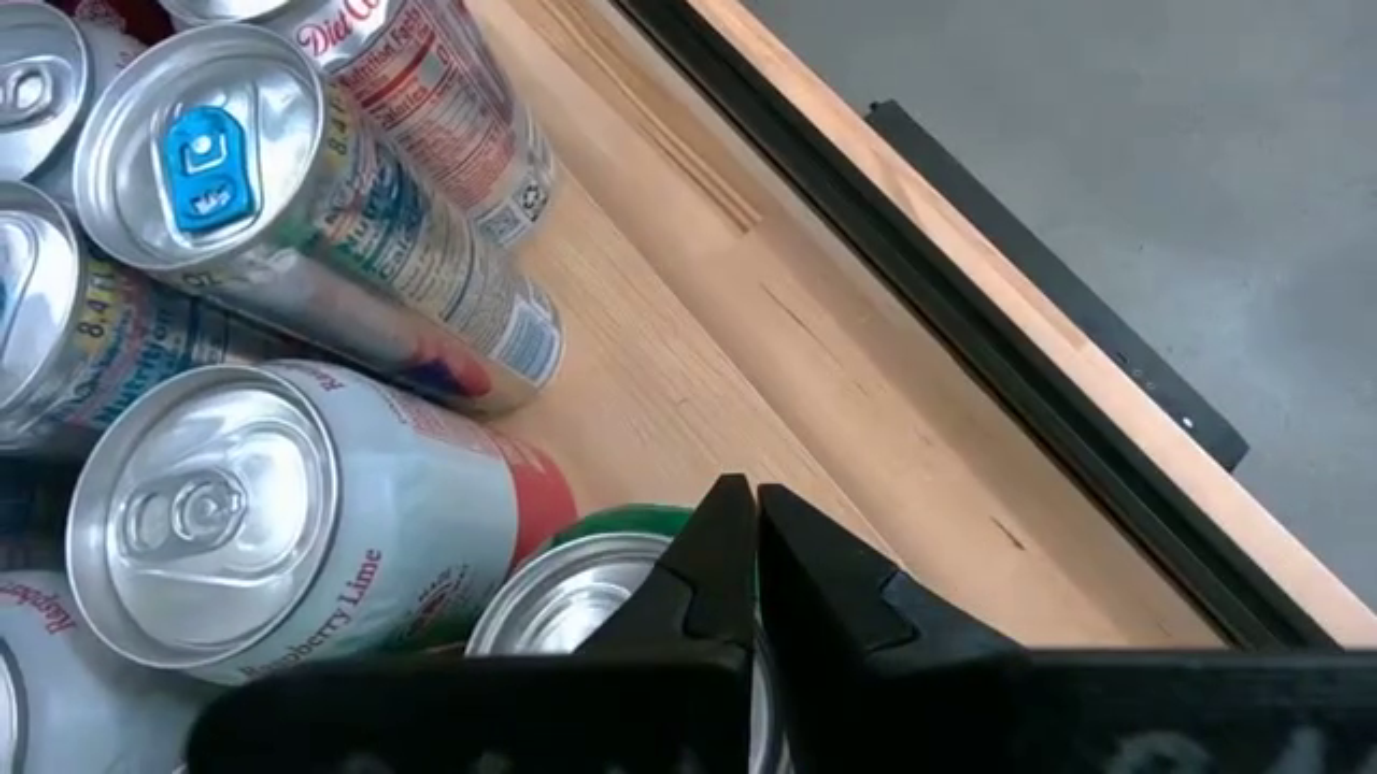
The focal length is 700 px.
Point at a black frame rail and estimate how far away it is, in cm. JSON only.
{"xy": [1259, 620], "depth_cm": 23.0}
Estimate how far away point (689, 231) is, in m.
0.30
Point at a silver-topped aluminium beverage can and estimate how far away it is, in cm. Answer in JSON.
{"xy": [399, 50], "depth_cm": 17.1}
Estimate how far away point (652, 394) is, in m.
0.25
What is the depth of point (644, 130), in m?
0.32
